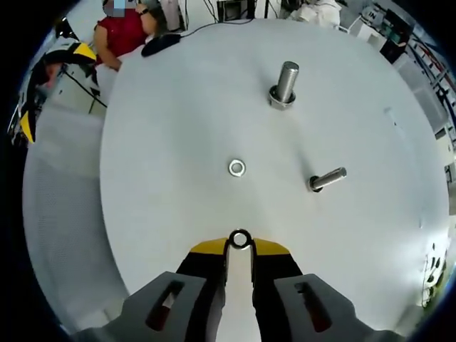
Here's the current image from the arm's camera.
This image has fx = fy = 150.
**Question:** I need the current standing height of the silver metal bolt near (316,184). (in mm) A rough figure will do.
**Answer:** 62 mm.

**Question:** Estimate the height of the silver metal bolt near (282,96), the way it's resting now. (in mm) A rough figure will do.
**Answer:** 69 mm.

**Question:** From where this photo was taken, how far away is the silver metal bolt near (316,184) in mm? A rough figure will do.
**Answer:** 145 mm.

